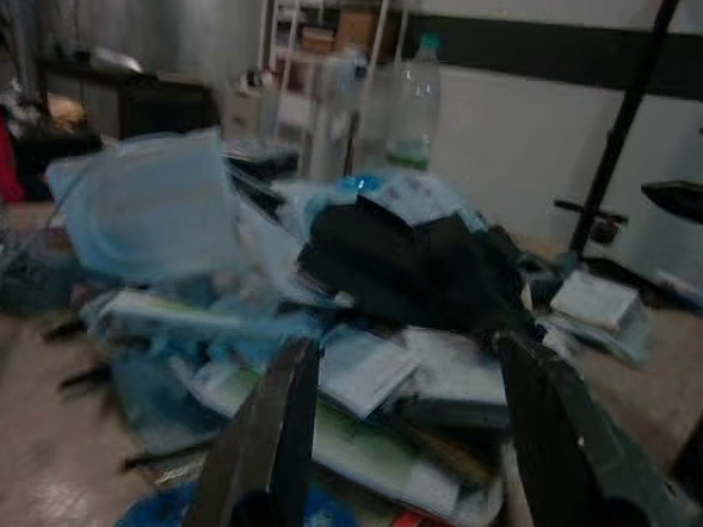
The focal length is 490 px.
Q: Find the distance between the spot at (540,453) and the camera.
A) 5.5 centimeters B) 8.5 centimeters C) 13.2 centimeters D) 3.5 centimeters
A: B
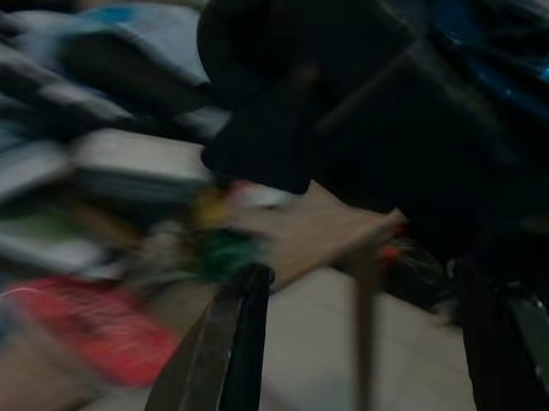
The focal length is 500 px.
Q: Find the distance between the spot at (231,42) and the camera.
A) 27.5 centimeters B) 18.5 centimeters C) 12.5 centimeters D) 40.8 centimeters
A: C
